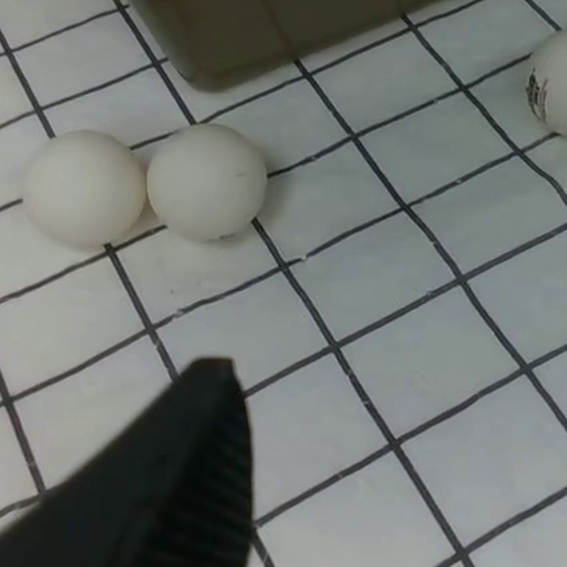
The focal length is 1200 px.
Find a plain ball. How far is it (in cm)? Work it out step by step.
Location: (83, 188)
Opposite edges: (32, 163), (138, 216)
Size in the image = sqrt((138 - 32)**2 + (216 - 163)**2) = 119 px
Real size ~ 3.9 cm
Distance from the camera = focal length * real size / size in the image = 1200 * 3.9 / 119 = 39.3 cm
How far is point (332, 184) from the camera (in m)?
0.441
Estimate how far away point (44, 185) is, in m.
0.409
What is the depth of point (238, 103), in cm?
47.0
